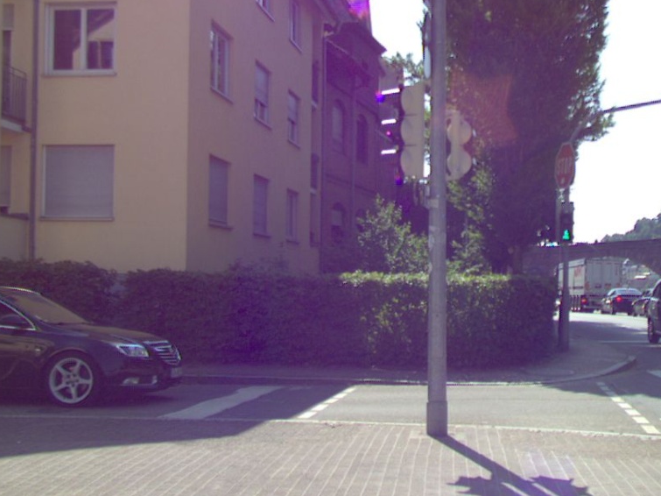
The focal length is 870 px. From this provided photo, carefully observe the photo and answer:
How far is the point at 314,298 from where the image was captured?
49.5 feet

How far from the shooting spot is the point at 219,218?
768 inches

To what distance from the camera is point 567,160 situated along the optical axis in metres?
16.6

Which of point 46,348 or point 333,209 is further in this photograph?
point 333,209

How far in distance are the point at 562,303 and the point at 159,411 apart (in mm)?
8924

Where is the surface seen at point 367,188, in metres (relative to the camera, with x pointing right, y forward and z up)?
(1.49, 34.17, 2.23)

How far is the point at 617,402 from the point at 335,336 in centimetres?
555

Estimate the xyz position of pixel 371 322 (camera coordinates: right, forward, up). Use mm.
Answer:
(736, 15054, -1251)

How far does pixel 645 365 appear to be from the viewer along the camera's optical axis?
1540 centimetres

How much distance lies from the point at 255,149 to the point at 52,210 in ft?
18.5

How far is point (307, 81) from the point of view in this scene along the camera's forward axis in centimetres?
2737

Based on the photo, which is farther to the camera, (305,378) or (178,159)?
(178,159)

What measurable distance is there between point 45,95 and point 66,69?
12.4 feet

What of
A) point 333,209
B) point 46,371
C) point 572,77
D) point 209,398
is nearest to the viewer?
point 46,371

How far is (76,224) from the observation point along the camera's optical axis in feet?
58.1

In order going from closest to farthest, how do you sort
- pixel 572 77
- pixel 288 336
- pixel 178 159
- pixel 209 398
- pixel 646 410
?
1. pixel 646 410
2. pixel 209 398
3. pixel 288 336
4. pixel 178 159
5. pixel 572 77

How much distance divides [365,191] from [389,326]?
18417 millimetres

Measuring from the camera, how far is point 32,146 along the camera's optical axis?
17.8 m

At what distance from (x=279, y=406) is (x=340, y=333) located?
14.4ft

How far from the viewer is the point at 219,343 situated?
607 inches

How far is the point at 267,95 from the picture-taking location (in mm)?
23182

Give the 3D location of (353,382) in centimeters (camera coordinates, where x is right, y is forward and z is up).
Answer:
(38, 1358, -203)

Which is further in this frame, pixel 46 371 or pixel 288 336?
pixel 288 336
